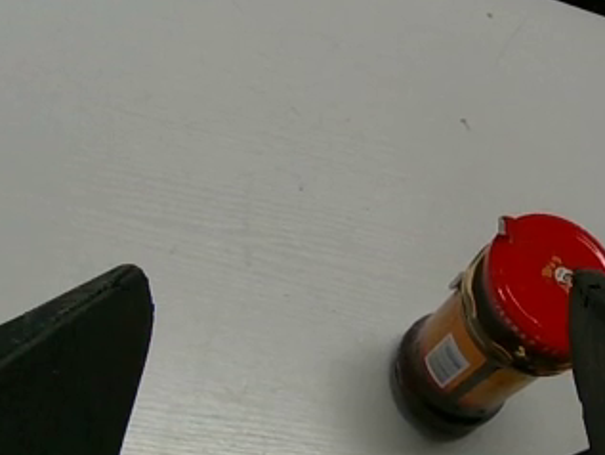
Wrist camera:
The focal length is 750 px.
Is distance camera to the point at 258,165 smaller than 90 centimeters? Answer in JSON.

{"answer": true}

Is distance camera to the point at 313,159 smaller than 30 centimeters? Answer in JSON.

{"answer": false}

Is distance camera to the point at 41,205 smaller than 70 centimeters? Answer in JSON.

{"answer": true}

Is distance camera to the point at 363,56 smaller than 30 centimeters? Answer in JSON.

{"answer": false}

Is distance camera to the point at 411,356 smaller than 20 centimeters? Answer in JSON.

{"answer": false}

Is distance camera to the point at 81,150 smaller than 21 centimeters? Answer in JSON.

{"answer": false}

